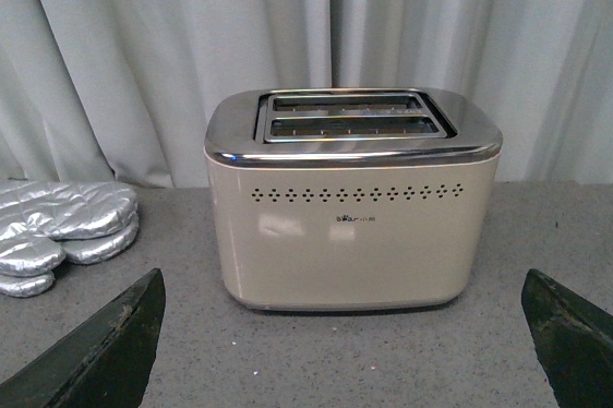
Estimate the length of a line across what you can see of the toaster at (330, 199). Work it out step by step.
True span ≈ 23.2 cm
Opposite edges: (213, 199), (487, 199)
Apparent span = 487 - 213 = 274 px
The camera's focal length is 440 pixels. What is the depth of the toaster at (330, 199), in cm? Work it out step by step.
Distance from the camera = focal length × true span / apparent span = 440 × 23.2 / 274 = 37.3 cm
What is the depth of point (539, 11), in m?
0.532
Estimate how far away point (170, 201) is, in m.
0.605
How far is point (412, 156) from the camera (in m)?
0.333
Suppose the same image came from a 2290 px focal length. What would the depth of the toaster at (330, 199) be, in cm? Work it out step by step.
Distance from the camera = focal length × true span / apparent span = 2290 × 23.2 / 274 = 193.9 cm
